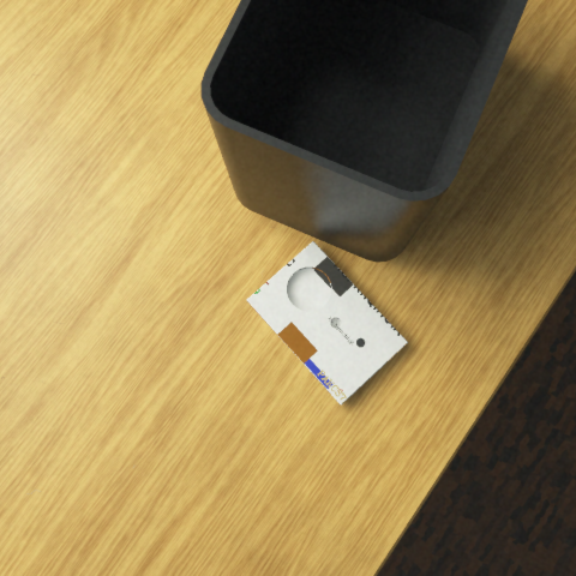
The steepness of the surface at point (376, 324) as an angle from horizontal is 0°.
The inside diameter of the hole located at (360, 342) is 0.2 inches.
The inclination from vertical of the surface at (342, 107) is 90°.
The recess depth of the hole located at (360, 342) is 0.3 inches.
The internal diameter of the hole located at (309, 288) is 1.0 inches.
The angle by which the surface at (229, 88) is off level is 90°.
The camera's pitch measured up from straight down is 10°.
